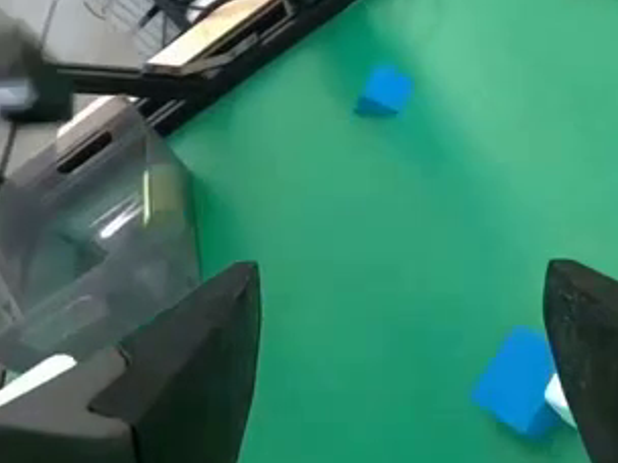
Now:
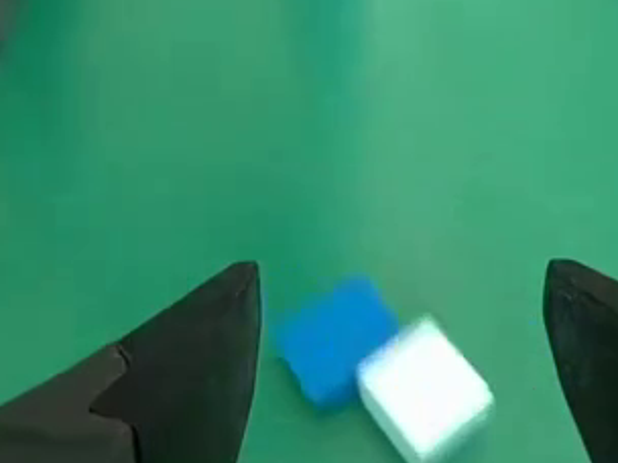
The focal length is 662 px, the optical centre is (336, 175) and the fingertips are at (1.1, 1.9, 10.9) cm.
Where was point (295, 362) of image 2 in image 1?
[498, 410]
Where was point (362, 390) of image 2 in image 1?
[563, 415]
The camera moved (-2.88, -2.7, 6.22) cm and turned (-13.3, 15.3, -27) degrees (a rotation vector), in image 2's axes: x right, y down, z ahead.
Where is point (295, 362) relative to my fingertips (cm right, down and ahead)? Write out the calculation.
Match in image 1: (498, 410)
Lens distortion: small
Without the rotation = (498, 410) rotated by (13.3, -15.3, 27) degrees = (239, 255)
Disparity in y = 255 - 362 = -107 px
Pixels from centre = 255 - 175 = 80 px
Depth = (focal length * move down - pixels from centre * move ahead) / disparity = (662 * (-2.7) - 80 * 6.22) / (-107) = (-1787.4 - 497.6) / (-107) = -2285 / (-107) = 21.4 cm
Right of the camera = (x - centre x) * depth / focal length = (295 - 336) * 21.4 / 662 = -1.3 cm
Down from the camera = (y - centre y) * depth / focal length = (362 - 175) * 21.4 / 662 = 6.0 cm
From the fingertips = (right, down, depth) - fingertips = (-1.3, 6.0, 21.4) - (1.1, 1.9, 10.9) = (-2.4, 4.1, 10.5) cm
Between the fingers? no
